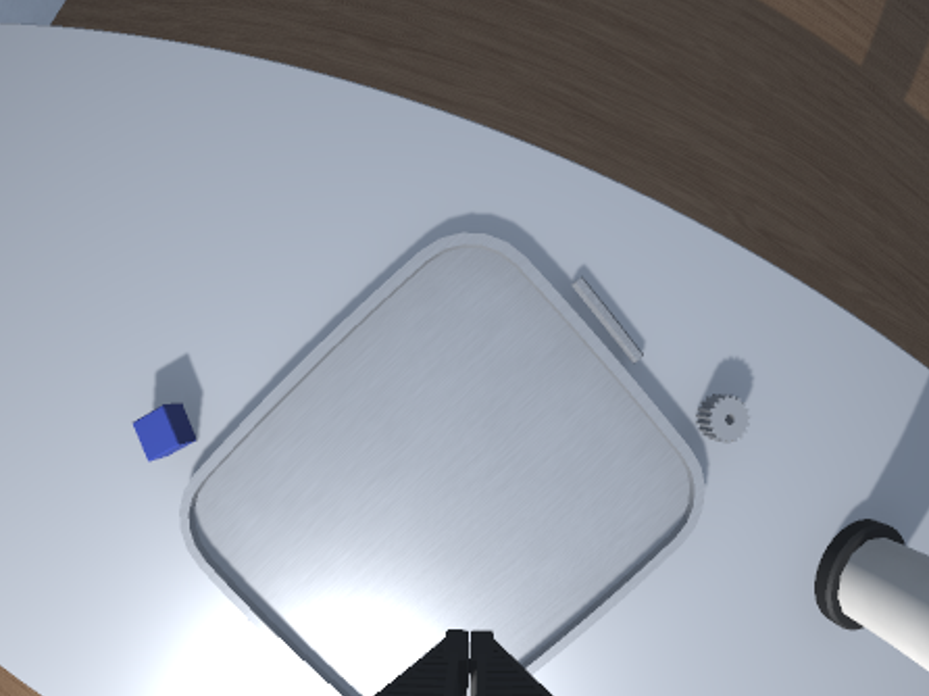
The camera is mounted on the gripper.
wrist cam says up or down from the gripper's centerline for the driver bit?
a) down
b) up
b)
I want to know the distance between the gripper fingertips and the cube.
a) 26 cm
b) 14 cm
a)
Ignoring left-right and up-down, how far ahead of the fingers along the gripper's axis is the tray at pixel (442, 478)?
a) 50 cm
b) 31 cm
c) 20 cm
c)
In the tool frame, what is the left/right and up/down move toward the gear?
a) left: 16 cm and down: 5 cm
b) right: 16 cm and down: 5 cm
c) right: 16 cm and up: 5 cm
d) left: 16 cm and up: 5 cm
c)
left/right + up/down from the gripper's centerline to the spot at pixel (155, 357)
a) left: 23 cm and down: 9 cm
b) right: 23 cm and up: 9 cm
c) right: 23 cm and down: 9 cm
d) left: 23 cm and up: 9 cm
d)
